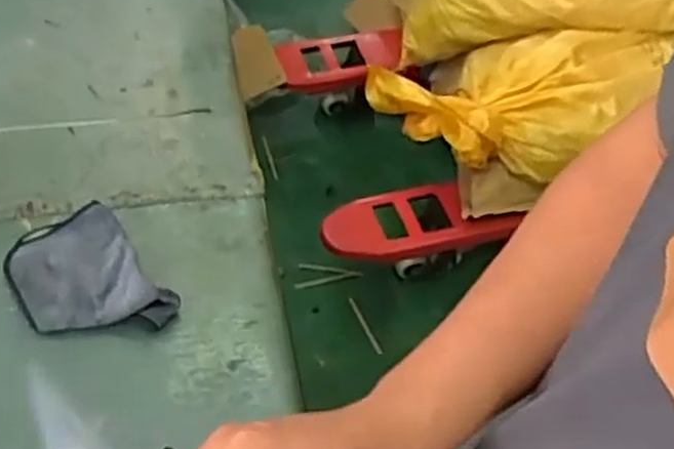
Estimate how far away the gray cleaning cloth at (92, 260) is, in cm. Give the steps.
Edge pixels: (23, 314), (138, 258)
Physical span ≈ 15.0 cm
Span in pixels = √((138 - 23)² + (314 - 258)²) = 128 px
Focal length ≈ 780 px
Distance from the camera = focal length · physical span / span in pixels = 780 · 15.0 / 128 = 91.4 cm
